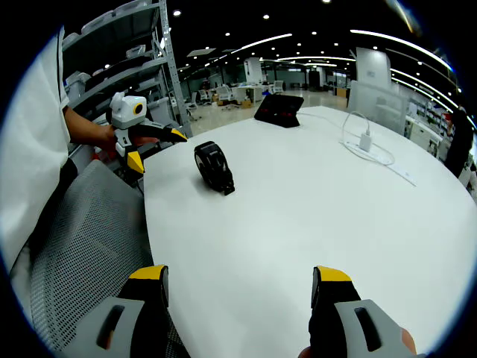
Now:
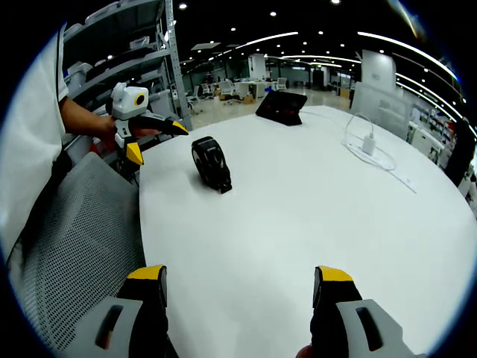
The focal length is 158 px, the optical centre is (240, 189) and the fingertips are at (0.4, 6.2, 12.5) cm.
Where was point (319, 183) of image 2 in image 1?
[318, 181]
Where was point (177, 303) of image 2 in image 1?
[180, 304]
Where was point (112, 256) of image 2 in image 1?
[121, 259]
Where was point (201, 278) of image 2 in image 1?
[205, 278]
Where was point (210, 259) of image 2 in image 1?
[214, 259]
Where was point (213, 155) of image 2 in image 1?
[215, 159]
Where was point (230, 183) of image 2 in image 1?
[233, 185]
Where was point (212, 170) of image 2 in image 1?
[214, 173]
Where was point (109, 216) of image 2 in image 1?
[115, 222]
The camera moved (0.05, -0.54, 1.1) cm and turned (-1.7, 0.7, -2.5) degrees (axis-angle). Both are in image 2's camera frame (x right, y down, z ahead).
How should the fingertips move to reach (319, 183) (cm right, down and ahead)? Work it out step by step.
In image 1: (318, 181)
Lens distortion: small
Without the rotation = (318, 181) rotated by (1.7, -0.7, 2.5) degrees = (316, 180)
Disparity in x = 316 − 319 = -3 px, too small to triangulate
Depth ≈ 28.0 cm
Right of the camera ≈ 15.3 cm
Down from the camera ≈ -1.2 cm
Offset = (right, down, depth) − fingertips = (15.3, -1.2, 28.0) − (0.4, 6.2, 12.5) = (14.9, -7.4, 15.5) cm
If I closed now, would that point be between the fingertips? no
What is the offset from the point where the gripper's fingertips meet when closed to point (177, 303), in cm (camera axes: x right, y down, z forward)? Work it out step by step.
In image 1: (180, 304)
Lens distortion: too large to triangulate
Depth ≈ 14.1 cm
Right of the camera ≈ -7.6 cm
Down from the camera ≈ 13.6 cm
Offset = (right, down, depth) − fingertips = (-7.6, 13.6, 14.1) − (0.4, 6.2, 12.5) = (-8.0, 7.4, 1.6) cm
If I closed now, would that point be between the fingertips? no
